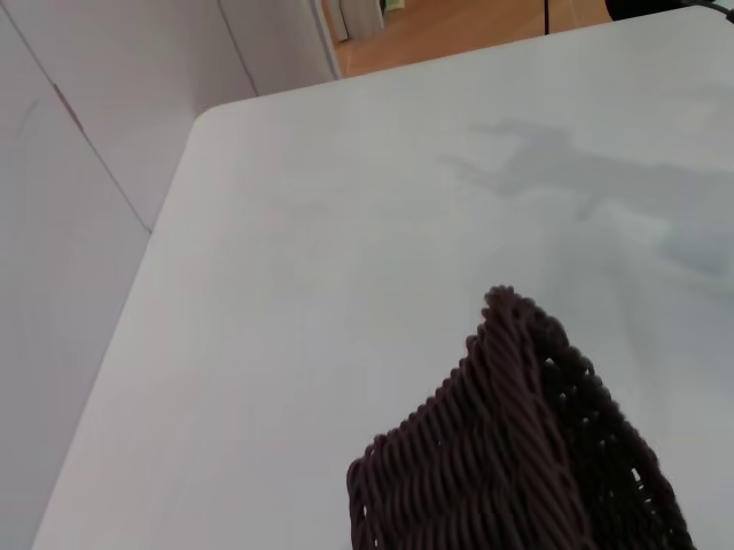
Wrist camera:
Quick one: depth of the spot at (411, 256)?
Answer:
Around 557 mm.
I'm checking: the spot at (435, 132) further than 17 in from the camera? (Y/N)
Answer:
Y
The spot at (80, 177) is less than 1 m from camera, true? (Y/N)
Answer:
Y
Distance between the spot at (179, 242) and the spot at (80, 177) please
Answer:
Straight line: 107 mm.
